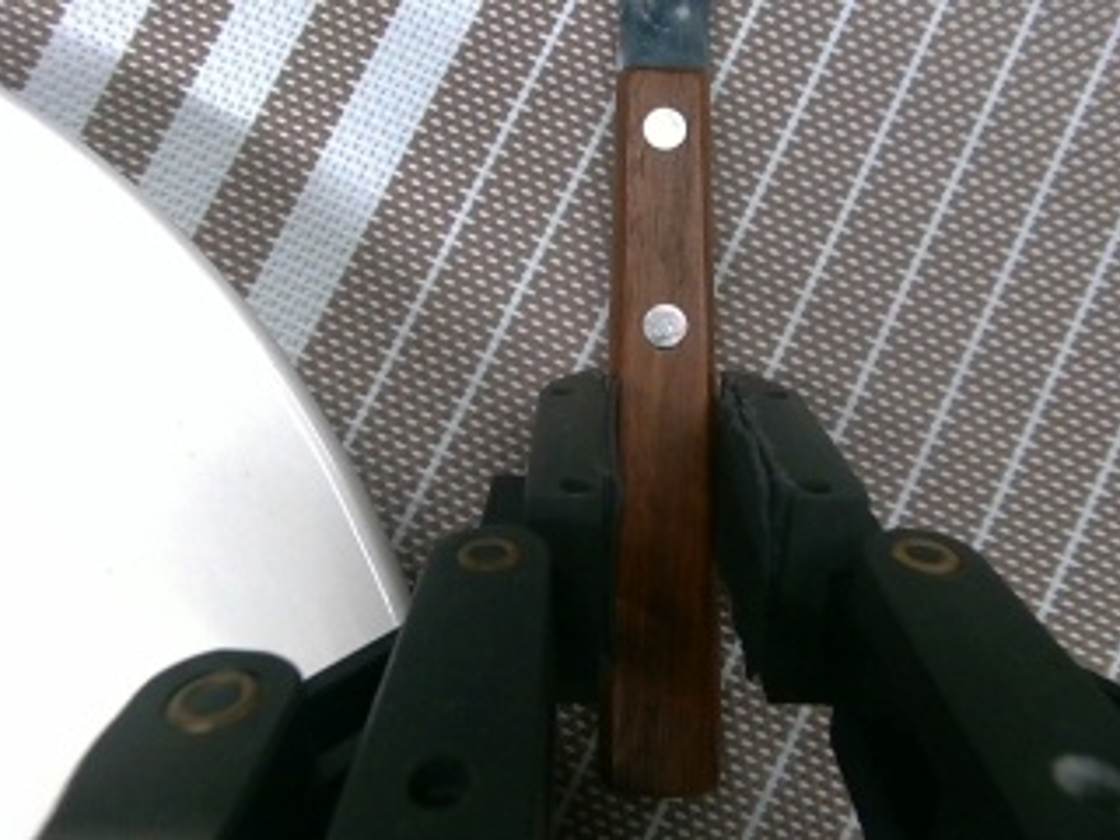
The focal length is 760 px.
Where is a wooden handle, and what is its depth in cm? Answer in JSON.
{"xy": [659, 698], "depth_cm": 8.7}
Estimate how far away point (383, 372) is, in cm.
11.1
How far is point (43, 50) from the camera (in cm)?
11.3
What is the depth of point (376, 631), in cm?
7.2
